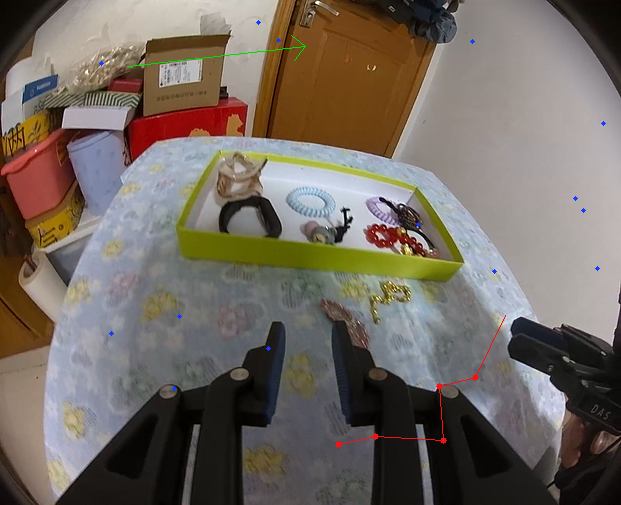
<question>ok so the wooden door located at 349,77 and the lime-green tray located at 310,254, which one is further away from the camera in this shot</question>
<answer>wooden door</answer>
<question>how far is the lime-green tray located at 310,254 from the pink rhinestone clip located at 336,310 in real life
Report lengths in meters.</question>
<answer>0.048</answer>
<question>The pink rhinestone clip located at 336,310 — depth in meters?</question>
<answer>0.180</answer>
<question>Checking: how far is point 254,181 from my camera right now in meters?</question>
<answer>0.220</answer>
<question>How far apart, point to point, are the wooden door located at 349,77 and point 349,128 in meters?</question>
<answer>0.283</answer>
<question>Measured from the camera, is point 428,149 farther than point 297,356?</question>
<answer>yes</answer>
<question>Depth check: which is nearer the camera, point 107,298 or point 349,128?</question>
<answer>point 107,298</answer>
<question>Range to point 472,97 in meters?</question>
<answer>0.783</answer>
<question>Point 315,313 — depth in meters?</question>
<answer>0.179</answer>
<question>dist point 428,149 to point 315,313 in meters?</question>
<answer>1.430</answer>
